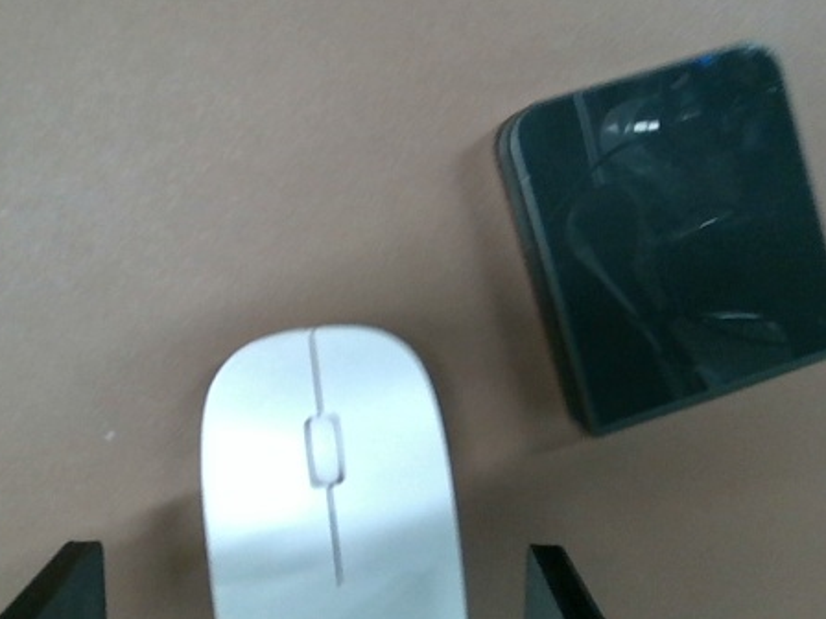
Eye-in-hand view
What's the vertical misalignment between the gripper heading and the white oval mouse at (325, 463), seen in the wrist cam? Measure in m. A correction of 0.023 metres up.
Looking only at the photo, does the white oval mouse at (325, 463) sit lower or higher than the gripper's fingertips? The white oval mouse at (325, 463) is higher in the photo.
